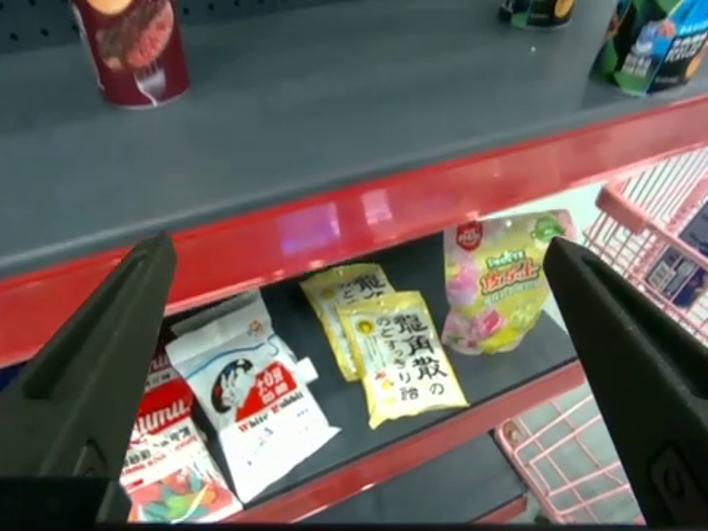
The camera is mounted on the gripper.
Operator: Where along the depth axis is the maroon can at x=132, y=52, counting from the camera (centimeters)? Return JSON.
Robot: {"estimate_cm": 30.6}
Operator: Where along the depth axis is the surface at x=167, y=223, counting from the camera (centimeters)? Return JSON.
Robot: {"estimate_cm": 24.4}
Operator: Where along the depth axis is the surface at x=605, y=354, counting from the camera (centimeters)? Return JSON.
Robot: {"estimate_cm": 10.3}
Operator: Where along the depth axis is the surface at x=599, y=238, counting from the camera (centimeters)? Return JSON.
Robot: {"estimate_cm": 67.4}
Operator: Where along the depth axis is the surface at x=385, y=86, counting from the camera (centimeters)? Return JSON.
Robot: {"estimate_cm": 36.2}
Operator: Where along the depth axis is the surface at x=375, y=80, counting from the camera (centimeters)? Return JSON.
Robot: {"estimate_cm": 36.8}
